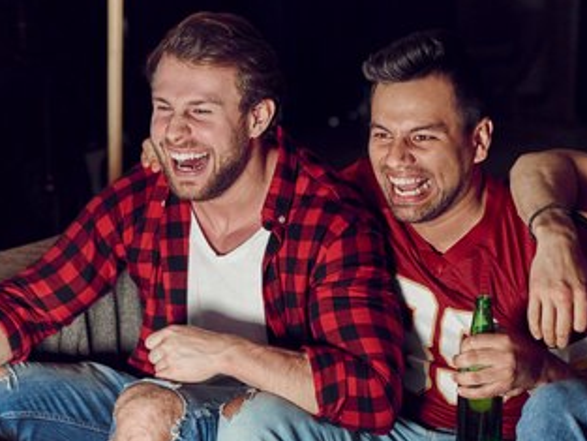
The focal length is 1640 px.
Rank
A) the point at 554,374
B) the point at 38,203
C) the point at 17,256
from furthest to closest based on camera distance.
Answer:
the point at 38,203, the point at 17,256, the point at 554,374

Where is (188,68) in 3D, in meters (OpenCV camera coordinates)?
(-0.16, -0.23, 2.52)

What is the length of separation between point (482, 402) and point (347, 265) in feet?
0.90

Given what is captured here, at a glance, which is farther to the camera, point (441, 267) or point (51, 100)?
point (51, 100)

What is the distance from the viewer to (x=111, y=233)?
259 centimetres

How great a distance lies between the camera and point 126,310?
2689 millimetres

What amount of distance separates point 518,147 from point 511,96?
0.69 metres

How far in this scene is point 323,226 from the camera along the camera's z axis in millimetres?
2391

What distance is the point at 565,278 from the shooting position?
2.19m

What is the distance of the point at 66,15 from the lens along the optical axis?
5.54 metres

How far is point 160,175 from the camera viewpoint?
2.58 meters

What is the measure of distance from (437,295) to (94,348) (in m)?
0.63

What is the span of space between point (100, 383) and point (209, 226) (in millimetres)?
292

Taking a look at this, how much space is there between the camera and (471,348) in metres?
2.17

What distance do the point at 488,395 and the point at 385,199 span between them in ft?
1.39

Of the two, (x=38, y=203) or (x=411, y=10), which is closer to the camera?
(x=38, y=203)

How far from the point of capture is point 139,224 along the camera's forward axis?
257 centimetres

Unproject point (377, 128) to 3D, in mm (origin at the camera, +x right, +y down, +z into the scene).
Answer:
(125, -136, 2431)

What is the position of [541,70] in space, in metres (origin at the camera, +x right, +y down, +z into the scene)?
(1.20, -0.73, 7.91)

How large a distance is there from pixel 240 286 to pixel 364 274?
233 millimetres

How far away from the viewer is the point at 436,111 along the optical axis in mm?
2385

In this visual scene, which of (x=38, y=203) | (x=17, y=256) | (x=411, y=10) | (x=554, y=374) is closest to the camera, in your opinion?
(x=554, y=374)
